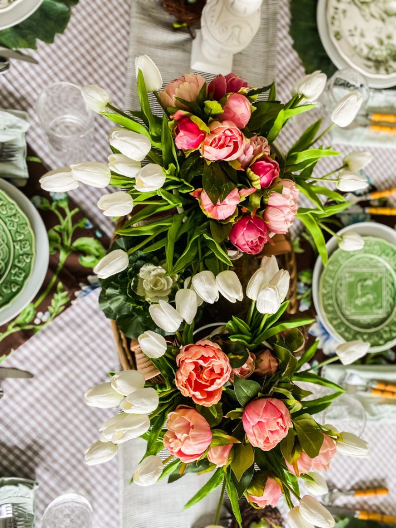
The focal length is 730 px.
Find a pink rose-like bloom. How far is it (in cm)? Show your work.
Location: (202, 372)
Edges: (201, 341), (205, 406)
Size in pixels = √((205 - 201)² + (406 - 341)²) = 65 px
True size ≈ 7.6 cm
Distance from the camera = focal length · true size / size in pixels = 730 · 7.6 / 65 = 85.4 cm
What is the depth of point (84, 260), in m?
1.202
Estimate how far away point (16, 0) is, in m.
1.142
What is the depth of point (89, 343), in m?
1.233
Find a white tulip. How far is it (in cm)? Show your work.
Location: (124, 427)
Edges: (101, 435), (149, 420)
Size in pixels = √((149 - 101)² + (435 - 420)²) = 50 px
True size ≈ 5.7 cm
Distance from the camera = focal length · true size / size in pixels = 730 · 5.7 / 50 = 83.2 cm
